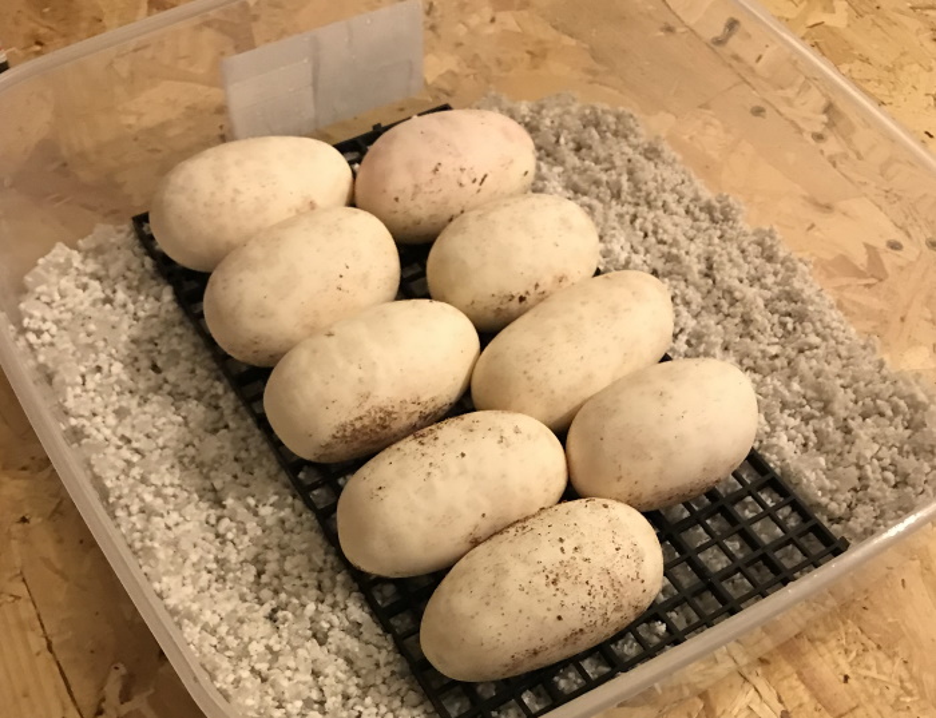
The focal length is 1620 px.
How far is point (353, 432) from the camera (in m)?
0.513
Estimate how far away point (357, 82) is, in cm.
63.3
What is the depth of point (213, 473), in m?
0.536
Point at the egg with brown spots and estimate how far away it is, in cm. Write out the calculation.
Pixel: (543, 590)
Endpoints: (423, 651), (653, 534)
Span in the image = √((653 − 423)² + (651 − 534)²) = 258 px
Real span ≈ 7.6 cm
Depth = focal length × real span / span in the image = 1620 × 7.6 / 258 = 47.7 cm
